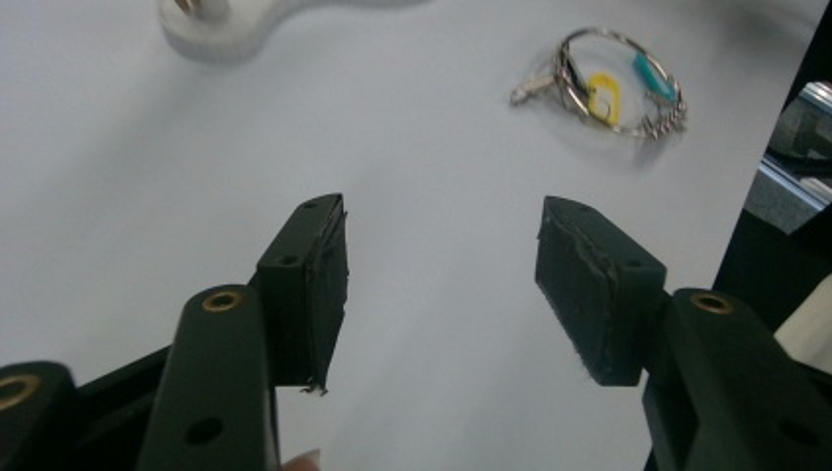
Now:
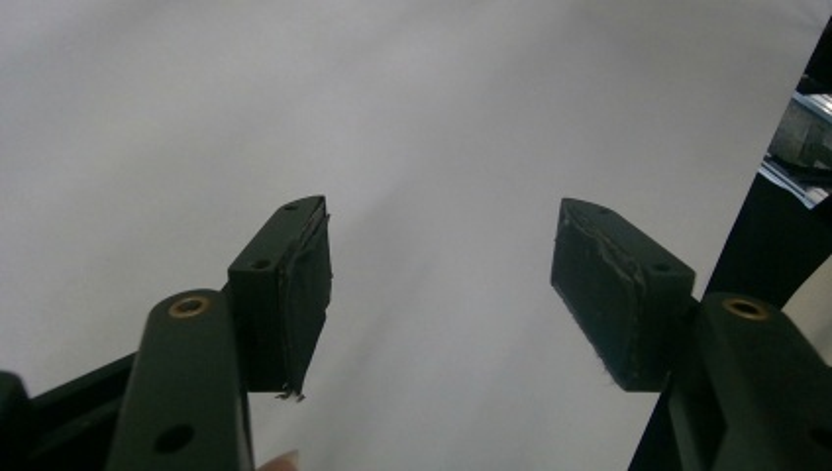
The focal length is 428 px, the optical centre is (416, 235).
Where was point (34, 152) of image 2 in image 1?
[70, 279]
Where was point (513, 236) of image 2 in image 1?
[506, 317]
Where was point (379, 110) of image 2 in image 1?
[377, 204]
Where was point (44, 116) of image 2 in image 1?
[76, 243]
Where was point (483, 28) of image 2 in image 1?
[471, 106]
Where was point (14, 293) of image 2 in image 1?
hidden
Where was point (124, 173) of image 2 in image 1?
[151, 292]
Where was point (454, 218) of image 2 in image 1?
[451, 306]
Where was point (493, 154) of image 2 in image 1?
[485, 236]
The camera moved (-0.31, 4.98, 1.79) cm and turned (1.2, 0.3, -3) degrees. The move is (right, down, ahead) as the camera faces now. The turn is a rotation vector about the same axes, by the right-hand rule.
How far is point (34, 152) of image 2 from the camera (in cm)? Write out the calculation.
Match in image 1: (70, 279)
Lens distortion: small
Corrected for the turn = (70, 279) rotated by (-1.2, -0.3, 3) degrees = (64, 270)
Disparity in y = 270 − 152 = 118 px
Pixels from centre = 270 − 235 = 35 px
Depth = (focal length × move down − pixels from centre × move ahead) / disparity = (428 × 4.98 − 35 × 1.79) / 118 = (2131.44 − 62.65) / 118 = 2068.79 / 118 = 17.5 cm
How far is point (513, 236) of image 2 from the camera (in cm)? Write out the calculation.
Match in image 1: (506, 317)
Lens distortion: small
Corrected for the turn = (506, 317) rotated by (-1.2, -0.3, 3) degrees = (499, 331)
Disparity in y = 331 − 236 = 95 px
Pixels from centre = 331 − 235 = 96 px
Depth = (focal length × move down − pixels from centre × move ahead) / disparity = (428 × 4.98 − 96 × 1.79) / 95 = (2131.44 − 171.84) / 95 = 1959.6 / 95 = 20.6 cm
